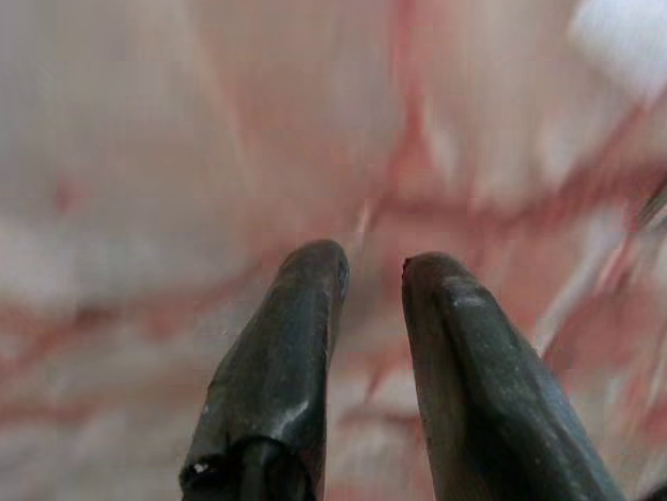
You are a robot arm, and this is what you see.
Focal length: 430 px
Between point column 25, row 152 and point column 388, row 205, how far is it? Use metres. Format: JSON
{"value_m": 0.084}
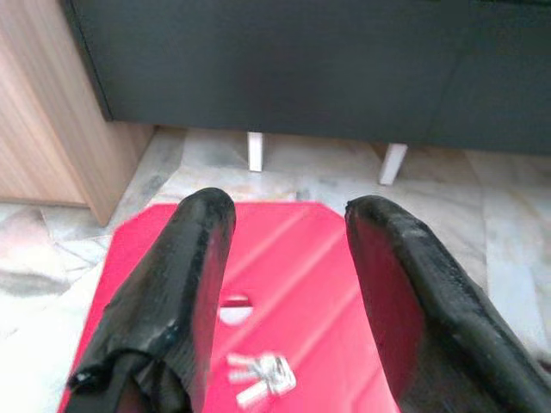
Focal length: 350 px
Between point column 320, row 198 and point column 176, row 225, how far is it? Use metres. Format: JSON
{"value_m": 0.970}
